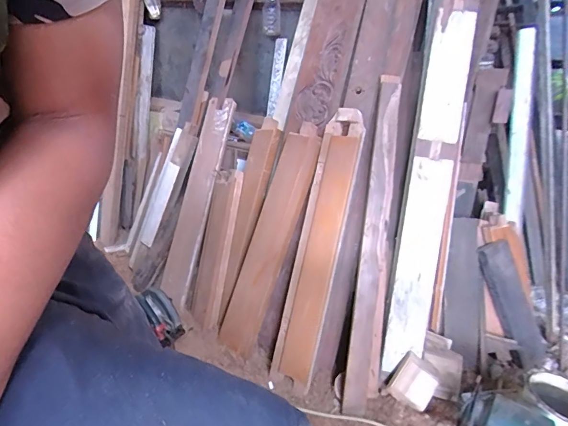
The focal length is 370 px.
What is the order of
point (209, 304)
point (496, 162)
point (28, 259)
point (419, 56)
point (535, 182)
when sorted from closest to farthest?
point (28, 259) < point (419, 56) < point (209, 304) < point (535, 182) < point (496, 162)

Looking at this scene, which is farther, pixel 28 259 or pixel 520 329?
pixel 520 329

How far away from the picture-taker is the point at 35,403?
228 mm

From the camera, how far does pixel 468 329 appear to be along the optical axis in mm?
1325

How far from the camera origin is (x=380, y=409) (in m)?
1.153

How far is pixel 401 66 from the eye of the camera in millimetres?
1365

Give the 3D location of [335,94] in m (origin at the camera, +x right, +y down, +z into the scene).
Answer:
(0.186, -0.426, 1.334)

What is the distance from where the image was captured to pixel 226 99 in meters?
1.723

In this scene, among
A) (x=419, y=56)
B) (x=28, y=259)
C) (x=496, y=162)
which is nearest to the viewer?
(x=28, y=259)

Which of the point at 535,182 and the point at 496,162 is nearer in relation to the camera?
the point at 535,182

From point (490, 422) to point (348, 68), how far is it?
1.147 meters

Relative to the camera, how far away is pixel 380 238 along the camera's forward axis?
4.032ft

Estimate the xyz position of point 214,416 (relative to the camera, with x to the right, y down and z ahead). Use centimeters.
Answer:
(-5.0, 14.8, 27.1)

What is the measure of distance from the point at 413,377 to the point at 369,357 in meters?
0.139

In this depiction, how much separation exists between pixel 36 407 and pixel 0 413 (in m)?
0.018

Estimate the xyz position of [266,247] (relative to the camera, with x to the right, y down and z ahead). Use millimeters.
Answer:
(-66, 126, 1376)

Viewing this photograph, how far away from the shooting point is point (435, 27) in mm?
1199

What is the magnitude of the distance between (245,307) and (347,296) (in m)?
0.385

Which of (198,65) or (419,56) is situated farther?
(198,65)

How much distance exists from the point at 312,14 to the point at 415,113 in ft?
2.076

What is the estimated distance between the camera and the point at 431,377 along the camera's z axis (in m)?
1.177

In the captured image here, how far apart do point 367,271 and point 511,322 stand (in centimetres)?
63.0
